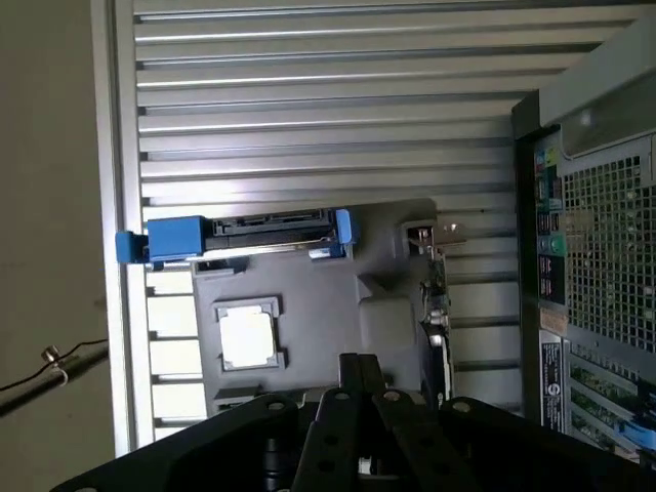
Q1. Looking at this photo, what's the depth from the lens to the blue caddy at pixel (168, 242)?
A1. Roughly 195 millimetres

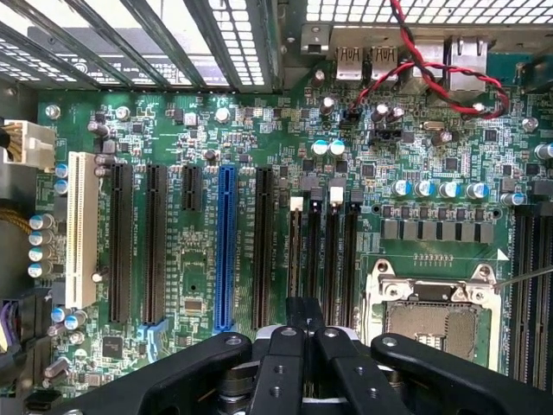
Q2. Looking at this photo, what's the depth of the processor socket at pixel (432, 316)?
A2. Roughly 189 millimetres

